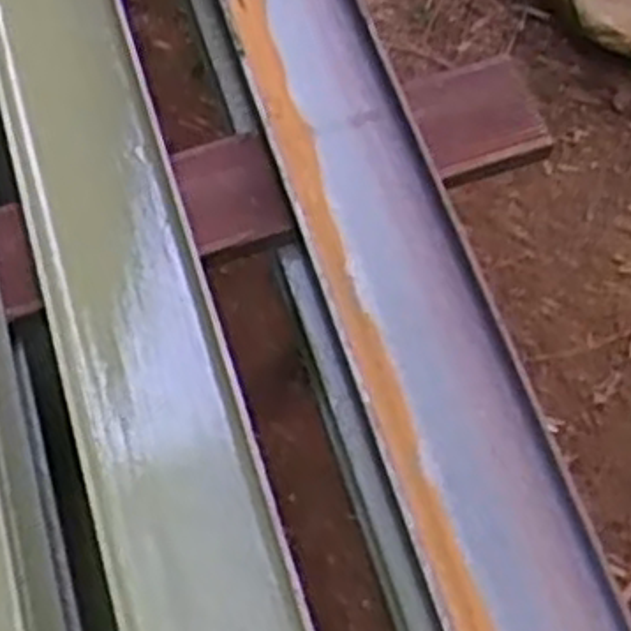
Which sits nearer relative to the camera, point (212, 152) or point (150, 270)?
point (150, 270)

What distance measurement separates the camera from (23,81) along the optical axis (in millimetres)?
863

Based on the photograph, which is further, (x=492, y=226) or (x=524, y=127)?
(x=492, y=226)

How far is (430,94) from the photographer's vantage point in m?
0.84

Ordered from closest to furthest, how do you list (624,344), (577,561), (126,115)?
(577,561) → (126,115) → (624,344)

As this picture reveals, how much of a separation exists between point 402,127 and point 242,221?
13.1 cm

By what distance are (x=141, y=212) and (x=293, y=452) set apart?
1.038ft

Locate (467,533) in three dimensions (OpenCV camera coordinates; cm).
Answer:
(8.9, 12.7, 66.2)

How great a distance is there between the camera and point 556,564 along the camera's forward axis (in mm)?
645

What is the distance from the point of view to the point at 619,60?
112.8 centimetres

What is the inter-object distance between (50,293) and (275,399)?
0.30m

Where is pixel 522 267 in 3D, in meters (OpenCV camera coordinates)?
(0.201, -0.047, 1.084)

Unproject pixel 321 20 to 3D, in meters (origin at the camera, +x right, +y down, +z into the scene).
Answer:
(0.004, -0.224, 0.847)

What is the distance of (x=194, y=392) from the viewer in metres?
0.70

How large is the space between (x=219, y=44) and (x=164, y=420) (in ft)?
1.10

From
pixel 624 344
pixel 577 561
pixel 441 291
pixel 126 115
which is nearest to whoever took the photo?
pixel 577 561

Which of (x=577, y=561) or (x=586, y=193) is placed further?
(x=586, y=193)

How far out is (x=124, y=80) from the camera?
32.61 inches

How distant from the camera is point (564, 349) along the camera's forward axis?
103.3 cm

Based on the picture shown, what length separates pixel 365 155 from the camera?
0.77m

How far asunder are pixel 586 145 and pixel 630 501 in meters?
0.38

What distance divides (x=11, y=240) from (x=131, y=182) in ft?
0.30

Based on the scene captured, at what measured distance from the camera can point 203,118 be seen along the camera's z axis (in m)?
1.15
